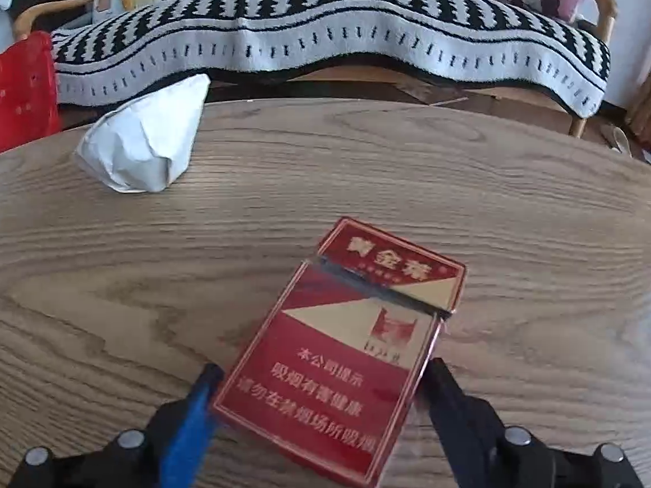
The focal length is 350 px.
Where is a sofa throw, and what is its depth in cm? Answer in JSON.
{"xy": [323, 34], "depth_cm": 58.4}
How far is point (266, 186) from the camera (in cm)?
18.9
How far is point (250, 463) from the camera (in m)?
0.11
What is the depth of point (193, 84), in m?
0.15
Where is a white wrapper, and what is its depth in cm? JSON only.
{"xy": [146, 137], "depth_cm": 14.7}
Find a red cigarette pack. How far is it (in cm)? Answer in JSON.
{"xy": [339, 359], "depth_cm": 10.6}
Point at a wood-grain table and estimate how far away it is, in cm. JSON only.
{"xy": [550, 194], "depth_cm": 18.8}
